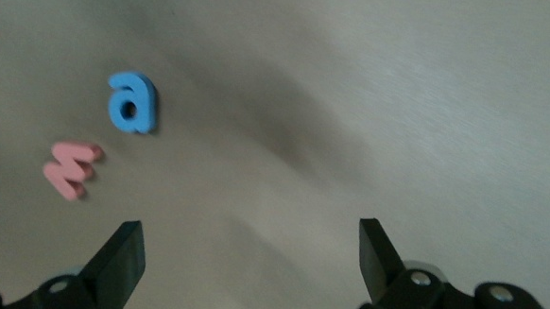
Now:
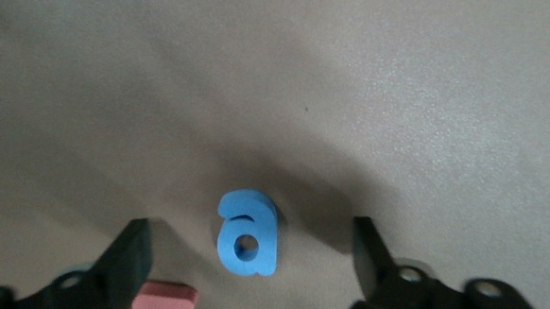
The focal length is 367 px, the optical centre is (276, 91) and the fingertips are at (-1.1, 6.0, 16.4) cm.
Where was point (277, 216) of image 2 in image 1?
[152, 91]
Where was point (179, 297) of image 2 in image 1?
[83, 146]
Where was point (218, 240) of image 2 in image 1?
[109, 103]
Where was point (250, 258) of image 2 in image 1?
[132, 119]
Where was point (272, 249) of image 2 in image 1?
[147, 113]
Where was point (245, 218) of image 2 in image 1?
[127, 89]
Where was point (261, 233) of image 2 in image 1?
[138, 101]
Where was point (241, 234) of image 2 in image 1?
[124, 100]
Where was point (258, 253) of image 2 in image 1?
[137, 116]
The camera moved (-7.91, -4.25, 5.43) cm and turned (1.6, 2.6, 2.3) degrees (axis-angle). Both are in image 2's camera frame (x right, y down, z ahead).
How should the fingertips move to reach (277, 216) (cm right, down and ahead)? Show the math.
Match in image 1: (152, 91)
Lens distortion: small
With the camera's turn undone = (152, 91) rotated by (-1.6, -2.6, -2.3) degrees = (133, 107)
Disparity in x = 133 − 277 = -144 px
Pixels from centre = 133 − 276 = -143 px
Depth = (focal length × move right − pixels from centre × move ahead) ÷ disparity = (367 × (-7.91) − (-143) × 5.43) ÷ (-144) = (-2902.97 − (-776.49)) ÷ (-144) = -2126.48 ÷ (-144) = 14.8 cm
Right of the camera = (x − centre x) × depth ÷ focal length = (277 − 276) × 14.8 ÷ 367 = 0.0 cm
Down from the camera = (y − centre y) × depth ÷ focal length = (216 − 91) × 14.8 ÷ 367 = 5.0 cm
From the fingertips = (right, down, depth) − fingertips = (0.0, 5.0, 14.8) − (-1.1, 6.0, 16.4) = (1.1, -1.0, -1.6) cm
Would the fingertips close on that exact spot? maybe
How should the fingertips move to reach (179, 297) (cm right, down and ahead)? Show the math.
Match in image 1: (83, 146)
Lens distortion: small
With the camera's turn undone = (83, 146) rotated by (-1.6, -2.6, -2.3) degrees = (63, 166)
Disparity in y = 166 − 297 = -131 px
Pixels from centre = 166 − 91 = 75 px
Depth = (focal length × move down − pixels from centre × move ahead) ÷ disparity = (367 × (-4.25) − 75 × 5.43) ÷ (-131) = (-1559.75 − 407.25) ÷ (-131) = -1967 ÷ (-131) = 15.0 cm
Right of the camera = (x − centre x) × depth ÷ focal length = (179 − 276) × 15.0 ÷ 367 = -4.0 cm
Down from the camera = (y − centre y) × depth ÷ focal length = (297 − 91) × 15.0 ÷ 367 = 8.4 cm
From the fingertips = (right, down, depth) − fingertips = (-4.0, 8.4, 15.0) − (-1.1, 6.0, 16.4) = (-2.9, 2.4, -1.4) cm
Would the fingertips close on that exact spot? no
